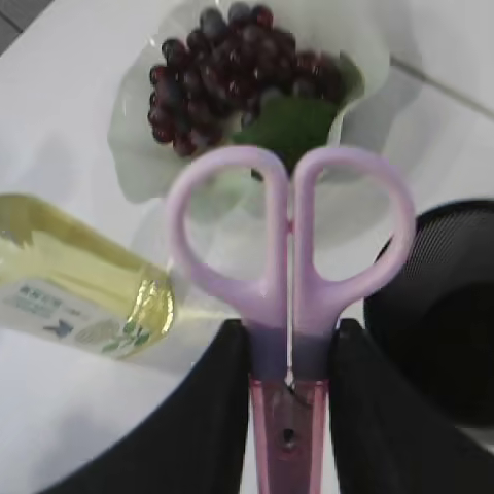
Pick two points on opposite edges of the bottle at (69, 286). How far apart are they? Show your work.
Physical size ≈ 6.8 cm
Edge pixels: (48, 339), (93, 230)
Size in the image = √((93 - 48)² + (339 - 230)²) = 118 px
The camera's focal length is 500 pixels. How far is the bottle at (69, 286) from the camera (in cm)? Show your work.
Distance = focal length × physical size / size in the image = 500 × 6.8 / 118 = 28.8 cm
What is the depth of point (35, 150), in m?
0.529
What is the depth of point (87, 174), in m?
0.476
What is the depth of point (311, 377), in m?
0.117
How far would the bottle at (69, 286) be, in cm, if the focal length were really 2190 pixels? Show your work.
Distance = focal length × physical size / size in the image = 2190 × 6.8 / 118 = 126.2 cm
